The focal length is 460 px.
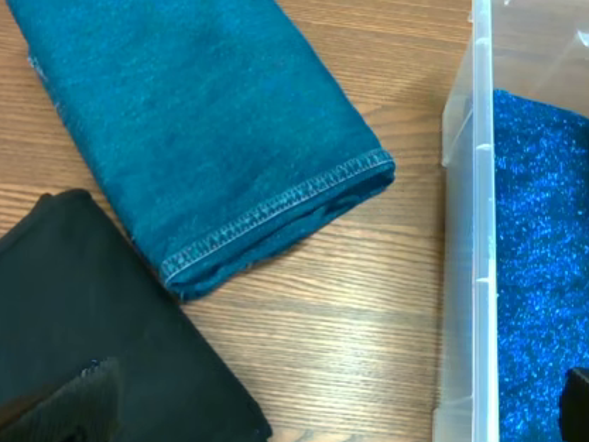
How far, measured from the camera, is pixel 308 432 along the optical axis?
32.4 cm

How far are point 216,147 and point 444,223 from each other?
19.6cm

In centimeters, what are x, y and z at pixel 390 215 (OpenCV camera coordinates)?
(8.2, -0.5, 38.4)

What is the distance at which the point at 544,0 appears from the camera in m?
0.32

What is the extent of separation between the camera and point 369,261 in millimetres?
370

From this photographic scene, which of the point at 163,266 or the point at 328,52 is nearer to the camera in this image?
the point at 163,266

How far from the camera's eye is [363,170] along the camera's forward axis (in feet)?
1.09

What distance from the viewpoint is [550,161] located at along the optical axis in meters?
0.34

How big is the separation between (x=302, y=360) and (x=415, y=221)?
5.82 inches

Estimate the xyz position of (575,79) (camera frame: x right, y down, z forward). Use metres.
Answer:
(0.240, -0.121, 0.369)

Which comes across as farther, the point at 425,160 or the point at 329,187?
the point at 425,160

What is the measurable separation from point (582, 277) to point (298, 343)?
21.3 centimetres

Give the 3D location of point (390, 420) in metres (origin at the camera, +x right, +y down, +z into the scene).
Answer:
(0.070, 0.144, 0.326)

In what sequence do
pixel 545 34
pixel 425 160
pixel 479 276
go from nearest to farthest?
pixel 479 276, pixel 545 34, pixel 425 160

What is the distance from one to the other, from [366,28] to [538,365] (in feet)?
1.14

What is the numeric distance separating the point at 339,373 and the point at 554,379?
0.484 feet

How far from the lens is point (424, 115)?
42.2cm

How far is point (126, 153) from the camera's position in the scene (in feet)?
1.13

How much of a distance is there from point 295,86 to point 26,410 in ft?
1.01

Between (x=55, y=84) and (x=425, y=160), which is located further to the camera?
(x=425, y=160)

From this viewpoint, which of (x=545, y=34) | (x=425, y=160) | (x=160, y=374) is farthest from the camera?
(x=425, y=160)

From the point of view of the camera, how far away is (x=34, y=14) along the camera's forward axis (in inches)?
14.15

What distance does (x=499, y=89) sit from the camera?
0.38 meters
